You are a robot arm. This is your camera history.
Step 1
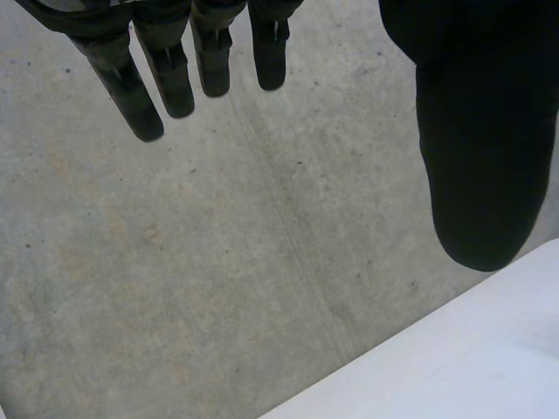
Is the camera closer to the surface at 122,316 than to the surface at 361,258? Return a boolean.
true
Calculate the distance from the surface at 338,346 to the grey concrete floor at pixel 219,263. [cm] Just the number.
30.3
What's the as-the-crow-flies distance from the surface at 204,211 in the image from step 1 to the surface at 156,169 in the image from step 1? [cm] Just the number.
11.8
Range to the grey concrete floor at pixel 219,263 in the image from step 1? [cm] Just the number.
66.7
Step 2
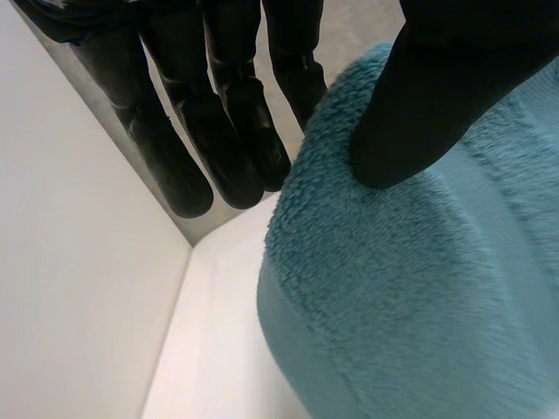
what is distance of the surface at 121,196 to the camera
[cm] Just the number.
53.3
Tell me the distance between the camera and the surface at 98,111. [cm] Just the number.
61.3
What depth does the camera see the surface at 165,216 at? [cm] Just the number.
65.3
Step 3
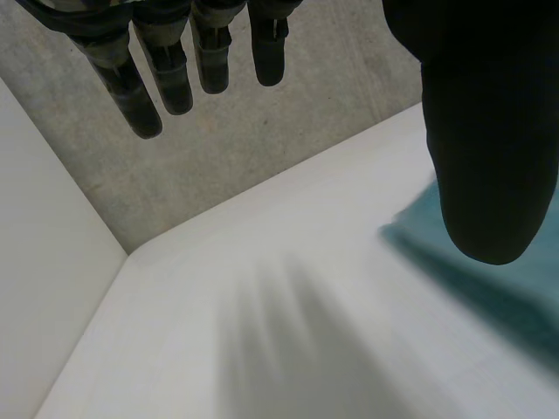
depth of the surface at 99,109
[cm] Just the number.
59.4
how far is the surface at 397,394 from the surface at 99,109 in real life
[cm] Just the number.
62.4
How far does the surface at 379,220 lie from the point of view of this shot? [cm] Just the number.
36.3
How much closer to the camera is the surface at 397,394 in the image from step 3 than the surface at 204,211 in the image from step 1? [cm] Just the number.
48.3
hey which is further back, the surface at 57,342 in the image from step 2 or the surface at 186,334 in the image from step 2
surface at 186,334 in the image from step 2
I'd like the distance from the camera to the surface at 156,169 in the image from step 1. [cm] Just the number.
65.0
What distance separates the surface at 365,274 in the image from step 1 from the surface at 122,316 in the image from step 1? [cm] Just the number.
48.9
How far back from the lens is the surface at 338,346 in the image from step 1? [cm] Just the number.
71.3
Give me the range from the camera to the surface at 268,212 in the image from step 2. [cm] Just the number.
62.1
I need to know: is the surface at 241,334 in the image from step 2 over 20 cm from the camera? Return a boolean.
true
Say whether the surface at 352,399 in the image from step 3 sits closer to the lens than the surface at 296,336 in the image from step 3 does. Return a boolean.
true
